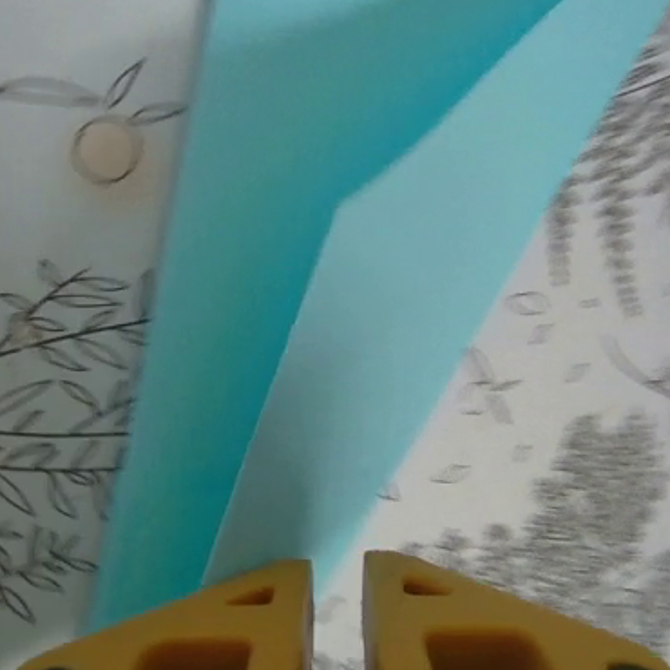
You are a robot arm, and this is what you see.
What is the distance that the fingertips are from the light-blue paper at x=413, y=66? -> 0.077 m
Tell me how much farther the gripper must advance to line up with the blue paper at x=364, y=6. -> 0.043 m
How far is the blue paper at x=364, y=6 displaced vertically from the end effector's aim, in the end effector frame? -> 0.069 m up
